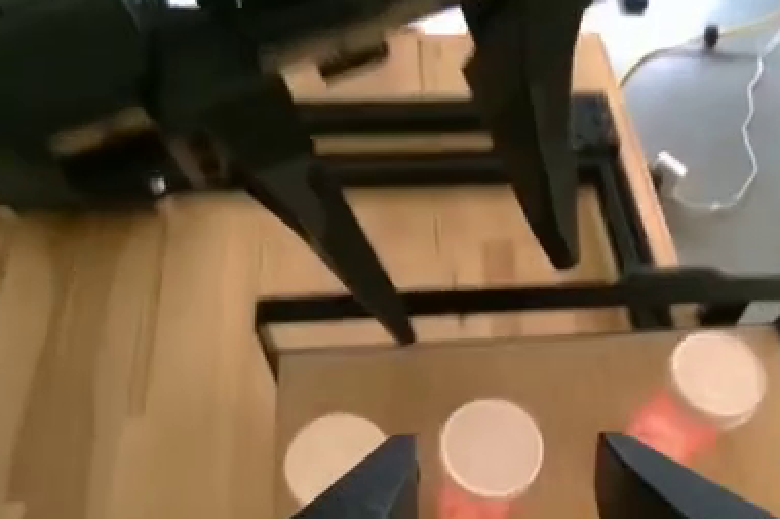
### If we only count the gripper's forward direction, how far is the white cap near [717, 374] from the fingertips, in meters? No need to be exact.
approximately 0.07 meters

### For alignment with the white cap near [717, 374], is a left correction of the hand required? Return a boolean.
false

